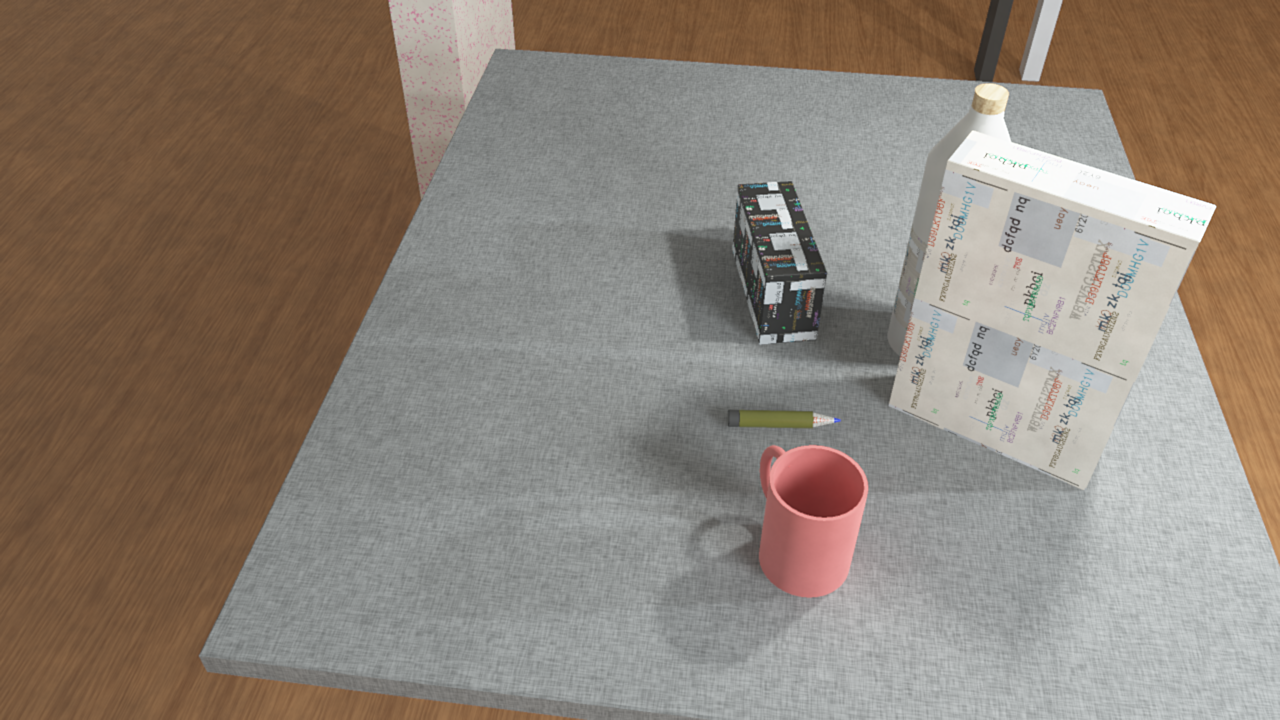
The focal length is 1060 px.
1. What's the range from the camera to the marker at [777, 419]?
108 cm
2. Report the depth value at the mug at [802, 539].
89 cm
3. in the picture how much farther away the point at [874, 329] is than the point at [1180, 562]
23 cm
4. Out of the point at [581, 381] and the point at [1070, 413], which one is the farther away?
the point at [581, 381]
